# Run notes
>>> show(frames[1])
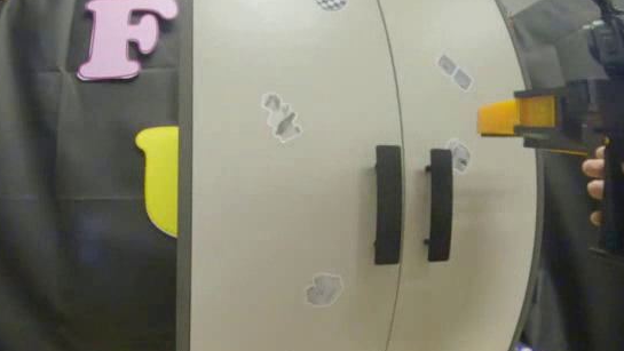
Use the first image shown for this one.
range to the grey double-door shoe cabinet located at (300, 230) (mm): 432
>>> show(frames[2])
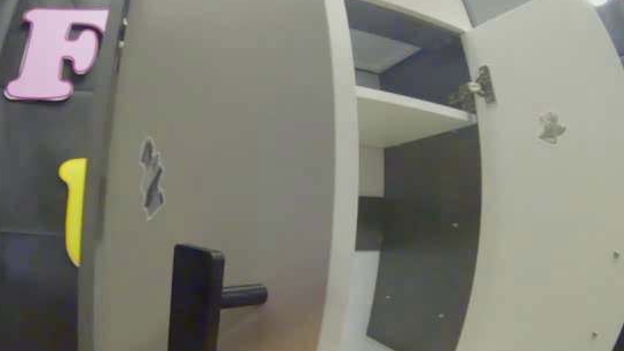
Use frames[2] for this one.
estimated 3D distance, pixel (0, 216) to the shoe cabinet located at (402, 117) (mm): 336
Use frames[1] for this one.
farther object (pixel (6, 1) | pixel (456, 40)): pixel (6, 1)
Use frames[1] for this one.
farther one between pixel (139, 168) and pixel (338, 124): pixel (139, 168)
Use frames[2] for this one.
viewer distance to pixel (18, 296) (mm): 232
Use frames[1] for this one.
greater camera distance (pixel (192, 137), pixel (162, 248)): pixel (162, 248)
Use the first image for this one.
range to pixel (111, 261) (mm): 794
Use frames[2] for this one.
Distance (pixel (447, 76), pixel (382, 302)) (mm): 189
